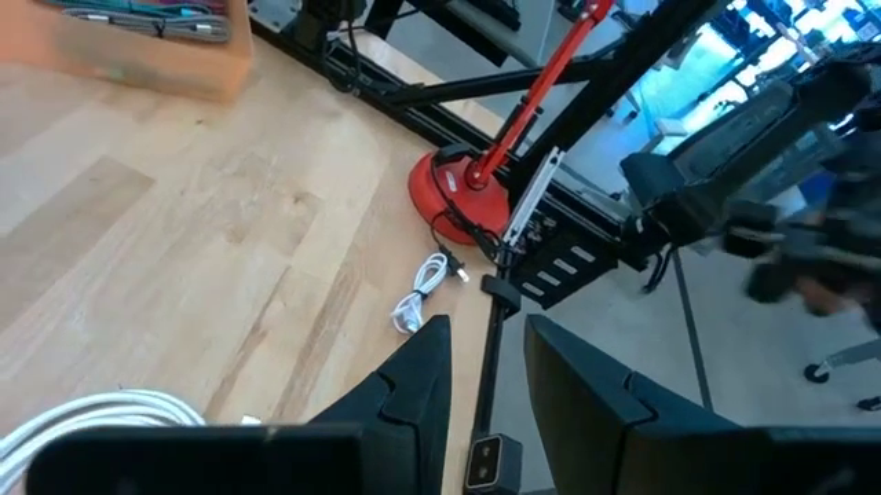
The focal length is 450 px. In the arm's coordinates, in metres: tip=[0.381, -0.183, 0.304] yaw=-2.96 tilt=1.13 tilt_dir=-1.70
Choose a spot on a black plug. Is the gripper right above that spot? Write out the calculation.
Black plug: pixel (459, 271)
Where the gripper would land: below the image
Offset right in the image ≈ 0.184 m
Offset up in the image ≈ 0.268 m
Image right, in the arm's axes = (cos(yaw), sin(yaw)) = (cos(-2.96), sin(-2.96)) = (-0.984, -0.181)
Image up, in the arm's axes = (-sin(yaw), cos(yaw)) = (0.181, -0.984)
Move = offset right × image right + offset up × image up = 0.184 × (-0.984, -0.181) + 0.268 × (0.181, -0.984) = (-0.133, -0.297) m
Goal = tip + move = (0.381, -0.183) + (-0.133, -0.297) = (0.248, -0.480) m
Length of the move = √((-0.133)² + (-0.297)²) = 0.325 m
Lined up (within 0.02 m)? 0.325 ≥ 0.02, so no
